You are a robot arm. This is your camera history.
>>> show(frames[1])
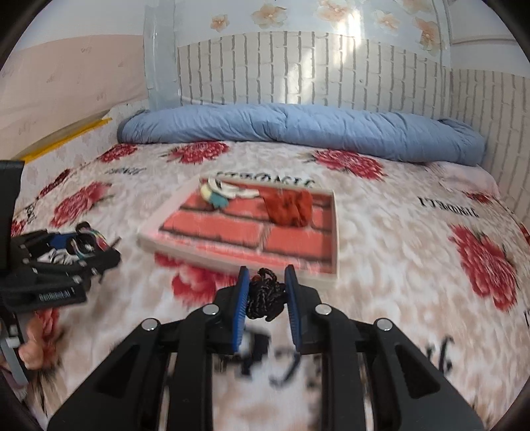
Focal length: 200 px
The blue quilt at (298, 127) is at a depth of 764 mm.
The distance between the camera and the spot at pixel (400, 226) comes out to 365 mm.
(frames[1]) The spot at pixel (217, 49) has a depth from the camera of 933 mm.
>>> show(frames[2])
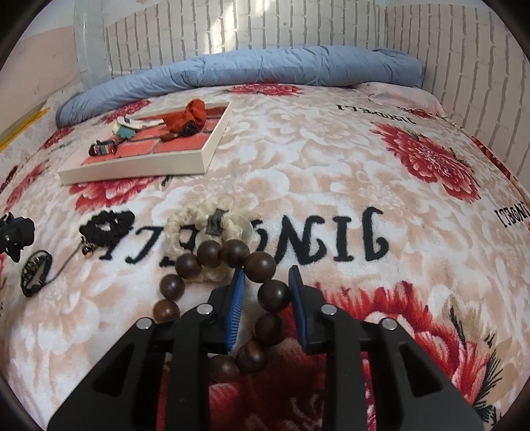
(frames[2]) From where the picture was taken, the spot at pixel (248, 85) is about 680 mm away.
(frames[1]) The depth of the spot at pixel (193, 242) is 337 mm.
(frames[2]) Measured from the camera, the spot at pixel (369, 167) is 253 mm away.
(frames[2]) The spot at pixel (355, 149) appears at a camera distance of 288 mm.
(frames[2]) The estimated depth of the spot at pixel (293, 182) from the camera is 226 mm.
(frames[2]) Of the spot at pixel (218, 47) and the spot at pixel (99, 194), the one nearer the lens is the spot at pixel (99, 194).
